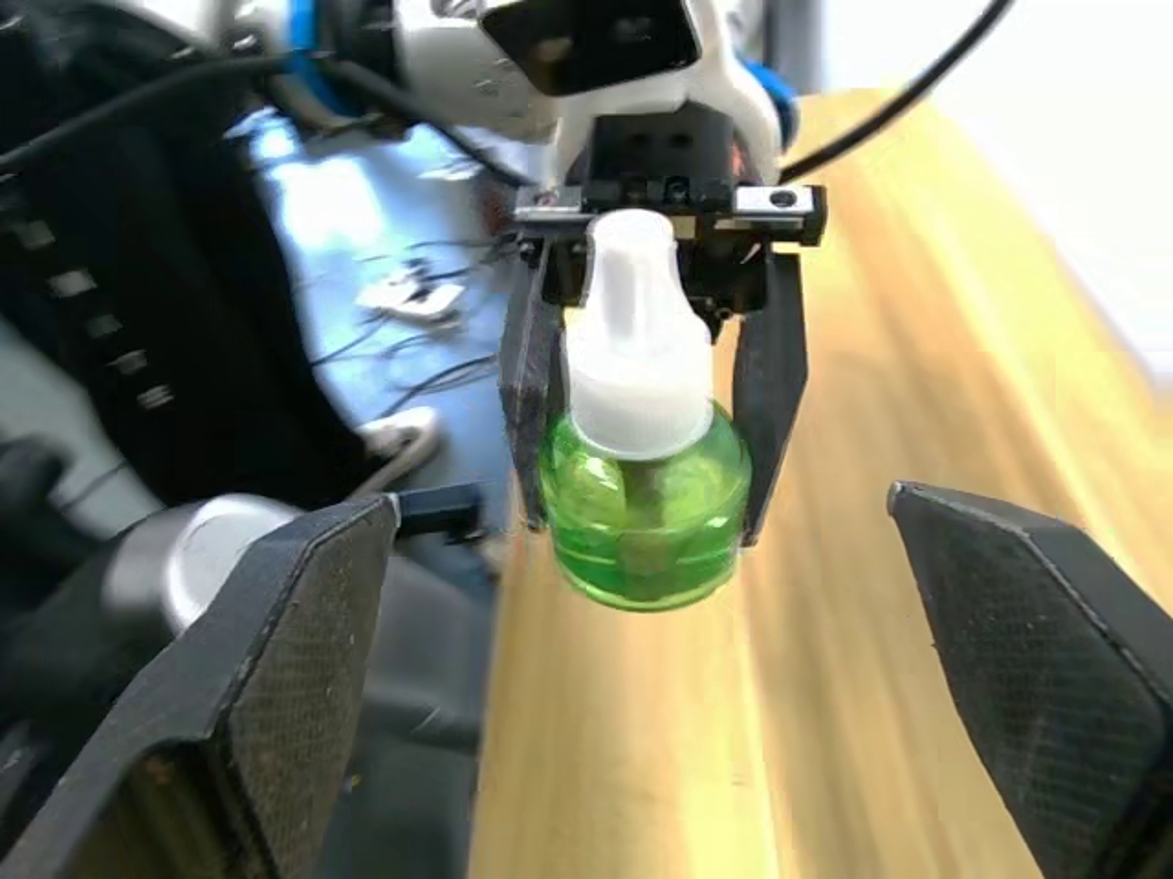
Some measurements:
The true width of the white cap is 2.4 cm.
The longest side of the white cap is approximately 4.2 cm.
